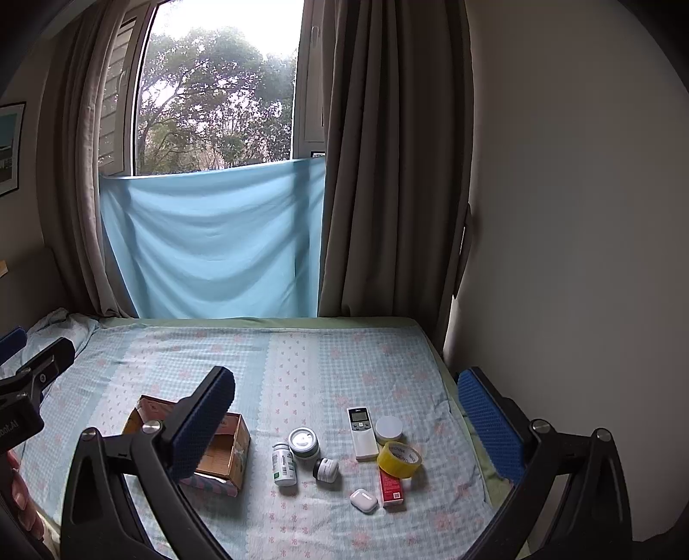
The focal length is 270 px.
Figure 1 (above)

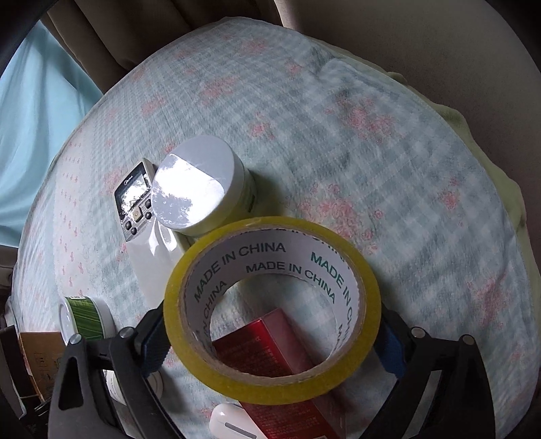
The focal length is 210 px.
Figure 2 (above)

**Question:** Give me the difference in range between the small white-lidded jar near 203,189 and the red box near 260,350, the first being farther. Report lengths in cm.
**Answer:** 2.6 cm

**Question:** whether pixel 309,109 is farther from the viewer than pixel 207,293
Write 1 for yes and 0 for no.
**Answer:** 1

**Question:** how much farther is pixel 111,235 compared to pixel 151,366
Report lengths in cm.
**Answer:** 12.6 cm

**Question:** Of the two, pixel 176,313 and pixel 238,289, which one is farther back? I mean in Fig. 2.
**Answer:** pixel 238,289

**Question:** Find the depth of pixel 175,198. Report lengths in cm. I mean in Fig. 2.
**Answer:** 12.9 cm

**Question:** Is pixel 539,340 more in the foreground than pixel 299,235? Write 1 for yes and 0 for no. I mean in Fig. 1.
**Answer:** 1

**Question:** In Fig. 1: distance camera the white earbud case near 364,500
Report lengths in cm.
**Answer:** 43.2 cm

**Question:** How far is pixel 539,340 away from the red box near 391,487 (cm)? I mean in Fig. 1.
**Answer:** 53.0 cm

